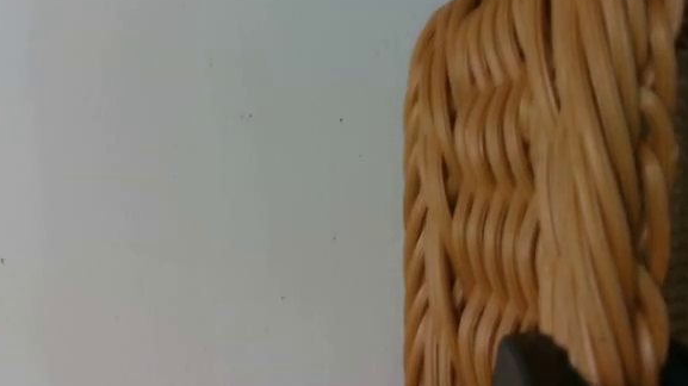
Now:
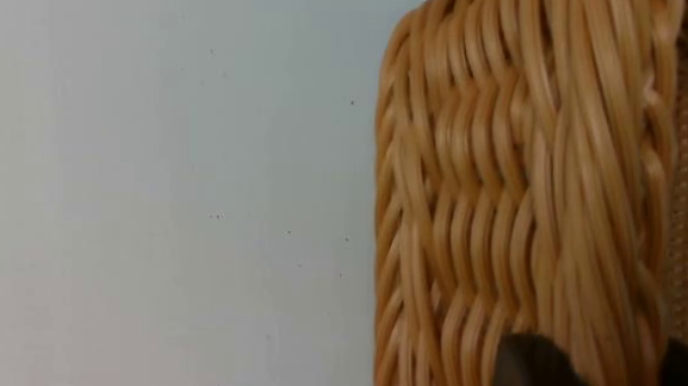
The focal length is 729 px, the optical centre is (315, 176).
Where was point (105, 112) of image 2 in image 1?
[96, 27]
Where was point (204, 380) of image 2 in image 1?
[261, 302]
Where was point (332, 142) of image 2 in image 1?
[375, 13]
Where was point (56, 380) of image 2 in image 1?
[95, 321]
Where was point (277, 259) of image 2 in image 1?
[327, 159]
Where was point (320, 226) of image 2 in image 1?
[374, 114]
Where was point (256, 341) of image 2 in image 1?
[316, 252]
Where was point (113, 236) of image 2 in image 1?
[130, 162]
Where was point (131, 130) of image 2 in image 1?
[129, 42]
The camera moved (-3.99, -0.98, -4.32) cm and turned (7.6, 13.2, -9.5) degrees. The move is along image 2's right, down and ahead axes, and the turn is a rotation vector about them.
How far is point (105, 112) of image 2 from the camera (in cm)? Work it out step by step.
Same point in image 1: (96, 27)
Lens distortion: small
Without the rotation = (96, 27) rotated by (-7.6, -13.2, 9.5) degrees = (-73, 65)
Parallax in x = -73 - 105 = -178 px
Pixels from centre = -73 - 315 = -388 px
Depth = (focal length * move right - pixels from centre * move ahead) / parallax = (729 * (-3.99) - (-388) * (-4.32)) / (-178) = (-2908.71 - 1676.16) / (-178) = -4584.87 / (-178) = 25.8 cm
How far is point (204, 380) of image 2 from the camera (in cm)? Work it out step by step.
Same point in image 1: (261, 302)
Lens distortion: small
Without the rotation = (261, 302) rotated by (-7.6, -13.2, 9.5) degrees = (51, 387)
Parallax in x = 51 - 204 = -153 px
Pixels from centre = 51 - 315 = -264 px
Depth = (focal length * move right - pixels from centre * move ahead) / parallax = (729 * (-3.99) - (-264) * (-4.32)) / (-153) = (-2908.71 - 1140.48) / (-153) = -4049.19 / (-153) = 26.5 cm
